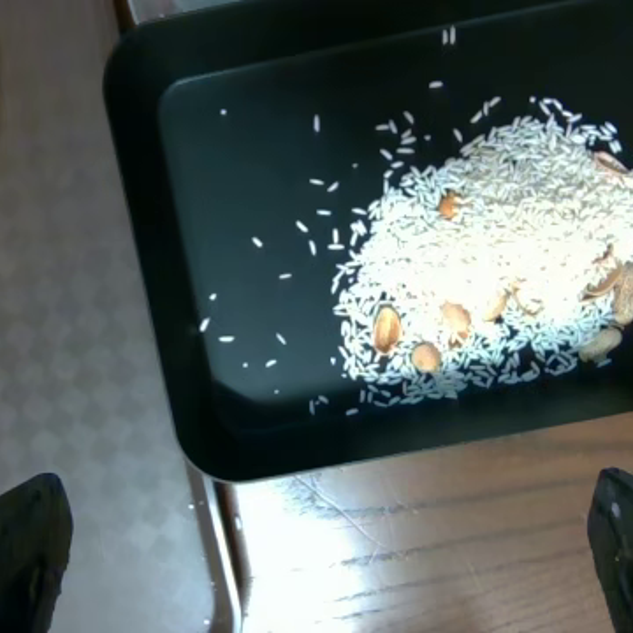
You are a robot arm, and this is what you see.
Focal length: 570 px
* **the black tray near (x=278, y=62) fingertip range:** 0.22 m
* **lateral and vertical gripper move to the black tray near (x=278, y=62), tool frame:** 0.02 m left and 0.07 m up
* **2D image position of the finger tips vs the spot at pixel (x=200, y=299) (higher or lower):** lower
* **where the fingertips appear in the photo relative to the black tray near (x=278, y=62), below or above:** below
